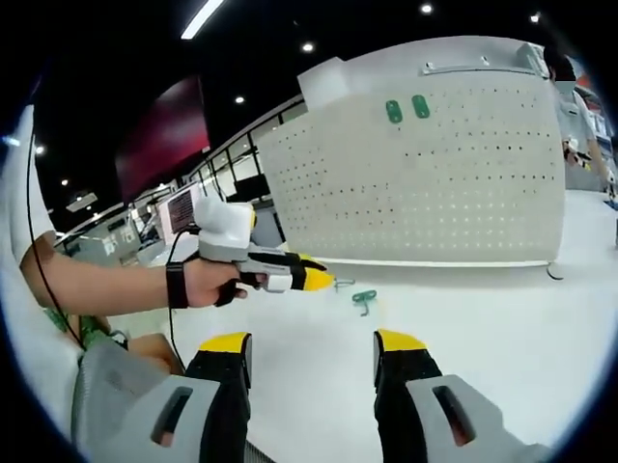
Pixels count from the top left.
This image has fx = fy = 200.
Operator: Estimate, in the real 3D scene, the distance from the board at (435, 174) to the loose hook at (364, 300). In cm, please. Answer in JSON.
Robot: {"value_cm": 26}
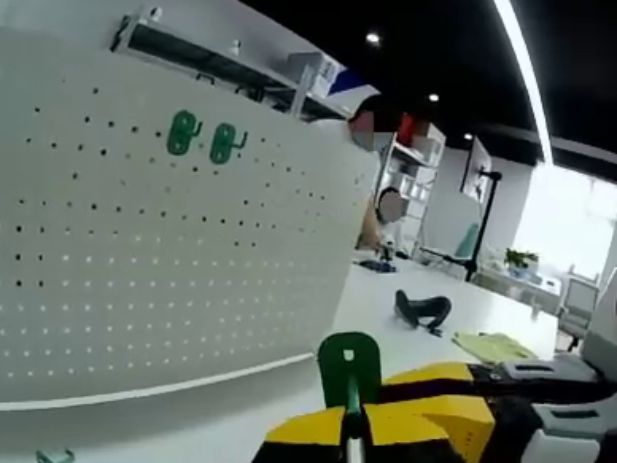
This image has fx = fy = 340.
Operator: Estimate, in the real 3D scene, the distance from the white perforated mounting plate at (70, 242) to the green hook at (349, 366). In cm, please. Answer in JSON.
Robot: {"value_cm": 28}
